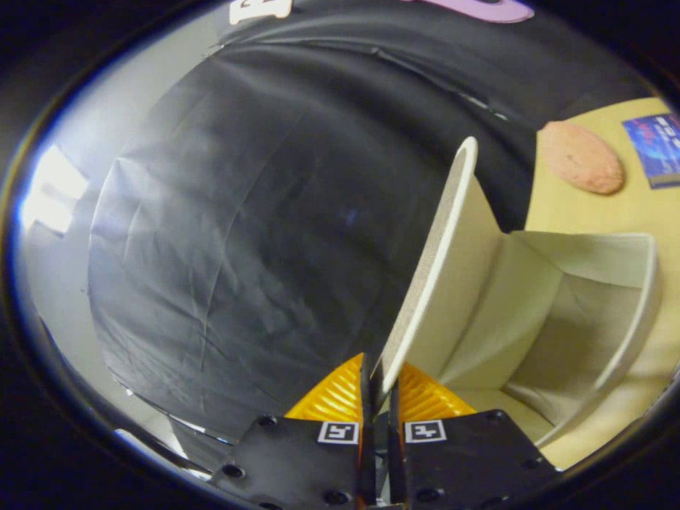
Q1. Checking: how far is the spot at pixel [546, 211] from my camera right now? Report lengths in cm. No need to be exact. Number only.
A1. 34

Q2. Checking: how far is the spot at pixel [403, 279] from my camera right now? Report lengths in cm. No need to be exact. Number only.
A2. 55

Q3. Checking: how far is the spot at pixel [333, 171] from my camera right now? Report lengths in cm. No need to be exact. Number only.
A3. 53

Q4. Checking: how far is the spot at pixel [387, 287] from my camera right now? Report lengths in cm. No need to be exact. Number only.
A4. 55

